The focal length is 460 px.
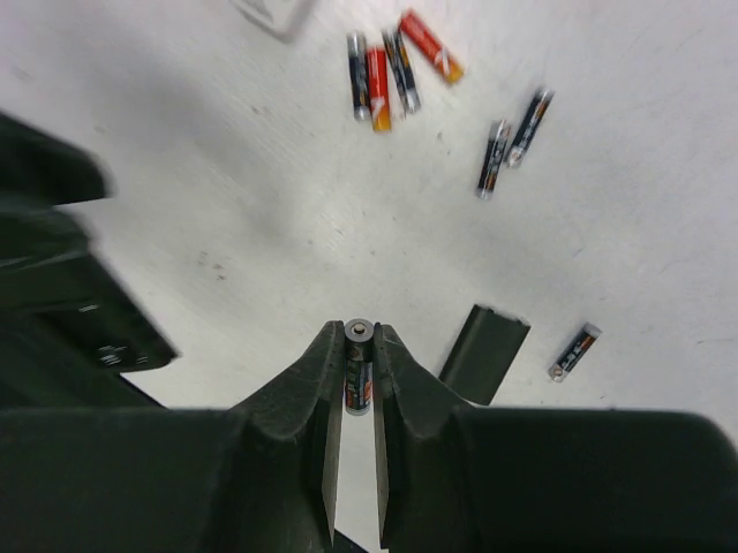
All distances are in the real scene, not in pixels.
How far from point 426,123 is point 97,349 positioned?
0.197m

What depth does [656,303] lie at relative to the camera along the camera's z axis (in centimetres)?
28.0

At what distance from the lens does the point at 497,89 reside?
0.248m

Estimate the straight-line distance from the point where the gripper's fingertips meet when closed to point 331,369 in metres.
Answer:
0.049

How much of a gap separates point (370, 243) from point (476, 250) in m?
0.065

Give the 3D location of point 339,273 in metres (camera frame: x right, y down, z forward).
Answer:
(-0.017, -0.001, 0.291)

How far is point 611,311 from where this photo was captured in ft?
0.933

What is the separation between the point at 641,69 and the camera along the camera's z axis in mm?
239

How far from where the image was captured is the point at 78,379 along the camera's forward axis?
33.4cm

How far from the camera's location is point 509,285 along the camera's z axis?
0.284 m

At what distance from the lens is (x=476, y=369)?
0.975ft

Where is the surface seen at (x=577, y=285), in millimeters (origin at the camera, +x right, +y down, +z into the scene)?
(131, 6, 281)

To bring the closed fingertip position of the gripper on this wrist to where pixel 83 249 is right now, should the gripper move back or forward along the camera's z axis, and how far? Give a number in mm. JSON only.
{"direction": "back", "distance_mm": 32}

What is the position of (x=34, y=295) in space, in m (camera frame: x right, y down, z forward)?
(-0.103, 0.006, 0.138)

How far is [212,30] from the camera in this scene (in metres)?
0.249

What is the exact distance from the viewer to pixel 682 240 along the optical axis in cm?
26.7

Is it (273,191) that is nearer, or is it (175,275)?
(273,191)

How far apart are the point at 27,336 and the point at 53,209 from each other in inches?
11.01

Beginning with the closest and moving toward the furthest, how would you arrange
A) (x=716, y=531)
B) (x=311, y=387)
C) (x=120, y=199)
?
(x=716, y=531) → (x=311, y=387) → (x=120, y=199)

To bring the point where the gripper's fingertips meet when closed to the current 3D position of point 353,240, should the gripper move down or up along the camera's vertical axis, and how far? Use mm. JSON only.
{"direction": "up", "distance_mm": 40}

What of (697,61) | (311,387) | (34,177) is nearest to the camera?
(311,387)

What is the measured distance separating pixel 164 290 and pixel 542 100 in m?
0.261

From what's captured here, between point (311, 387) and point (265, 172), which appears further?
point (265, 172)

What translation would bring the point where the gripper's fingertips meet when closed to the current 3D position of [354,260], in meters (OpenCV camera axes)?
(-0.005, -0.027, 0.138)

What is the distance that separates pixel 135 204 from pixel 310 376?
0.796 ft

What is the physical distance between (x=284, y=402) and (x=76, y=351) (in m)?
0.130

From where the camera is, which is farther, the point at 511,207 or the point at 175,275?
the point at 175,275
